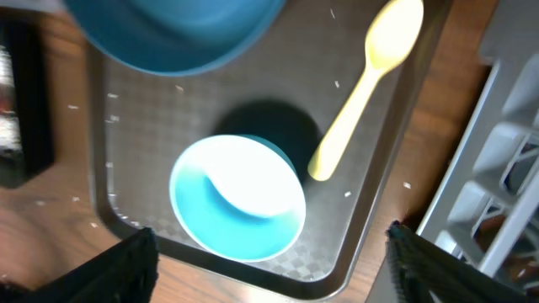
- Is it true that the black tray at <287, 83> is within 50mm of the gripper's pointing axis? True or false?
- True.
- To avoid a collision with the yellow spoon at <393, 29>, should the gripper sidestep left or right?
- Left.
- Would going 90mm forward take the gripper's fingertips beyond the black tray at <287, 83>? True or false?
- False.
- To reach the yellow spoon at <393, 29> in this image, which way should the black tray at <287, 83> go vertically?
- Up.
